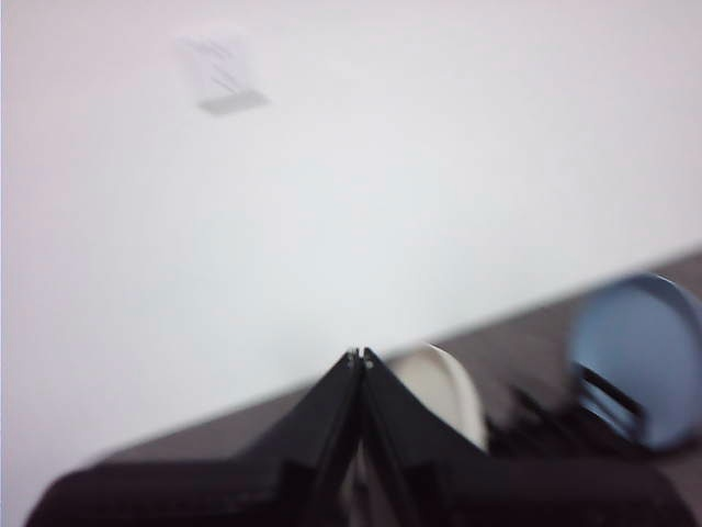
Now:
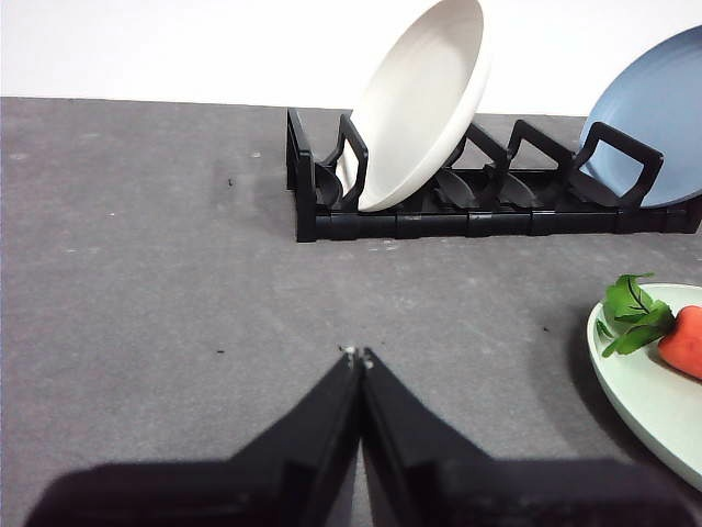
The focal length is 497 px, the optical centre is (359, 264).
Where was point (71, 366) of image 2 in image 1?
out of view
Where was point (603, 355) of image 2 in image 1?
out of view
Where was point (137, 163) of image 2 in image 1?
hidden
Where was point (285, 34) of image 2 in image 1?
[310, 330]
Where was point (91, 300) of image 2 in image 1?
out of view
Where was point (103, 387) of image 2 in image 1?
out of view
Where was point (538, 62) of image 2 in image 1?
[515, 271]
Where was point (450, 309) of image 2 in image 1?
out of view
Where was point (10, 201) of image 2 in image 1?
out of view
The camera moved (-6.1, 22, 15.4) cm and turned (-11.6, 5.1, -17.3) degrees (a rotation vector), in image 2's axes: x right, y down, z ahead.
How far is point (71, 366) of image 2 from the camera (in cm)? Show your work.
Match in image 1: out of view, so can't triangulate
Depth ≈ 27.9 cm
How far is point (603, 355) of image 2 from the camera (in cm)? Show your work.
Match in image 1: out of view, so can't triangulate
Depth ≈ 31.7 cm
